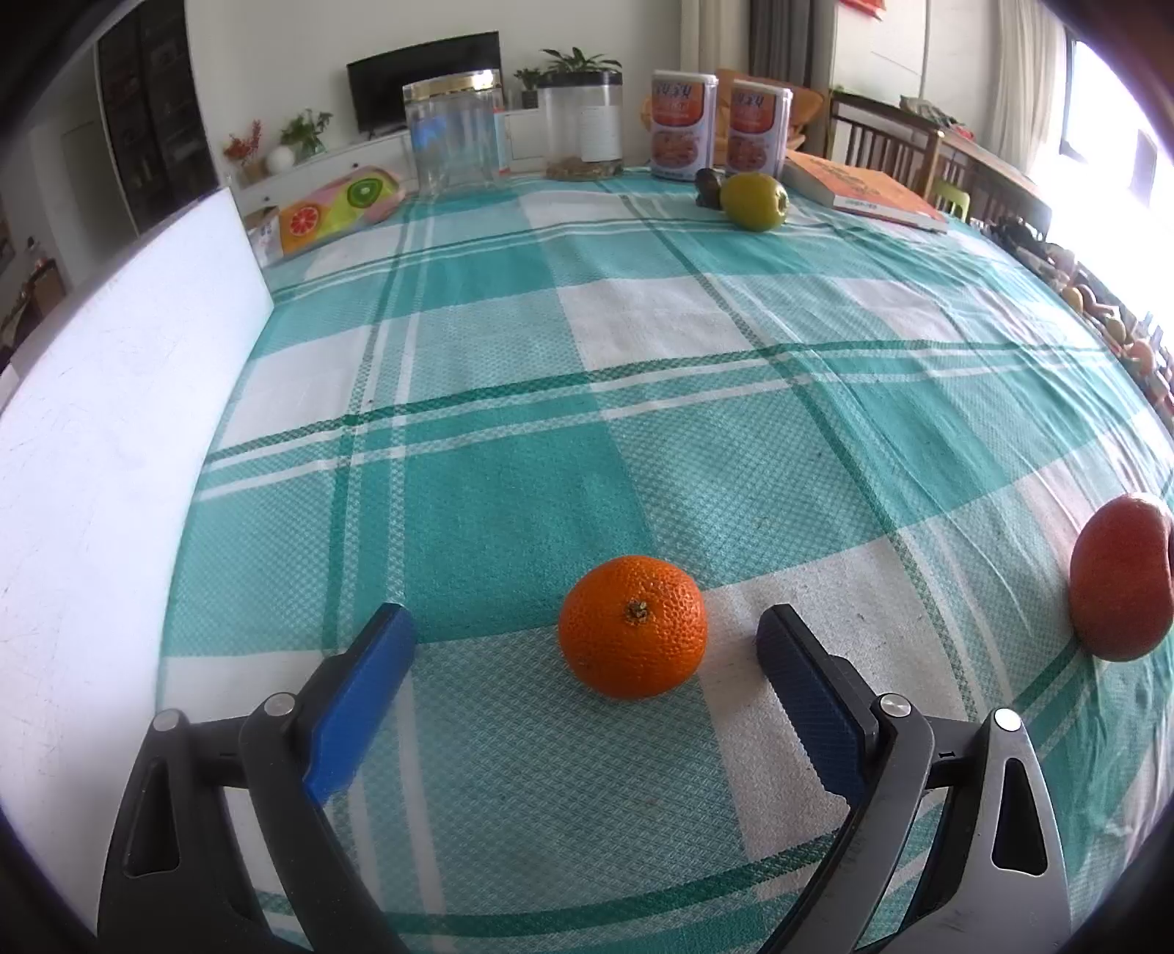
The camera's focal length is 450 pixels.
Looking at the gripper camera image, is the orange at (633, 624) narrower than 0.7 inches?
no
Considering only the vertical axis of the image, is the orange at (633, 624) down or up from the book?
down
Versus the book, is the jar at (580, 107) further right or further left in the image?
left
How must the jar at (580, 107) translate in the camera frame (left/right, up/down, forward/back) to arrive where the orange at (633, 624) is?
right by 0.4 inches, down by 14.8 inches and back by 8.6 inches
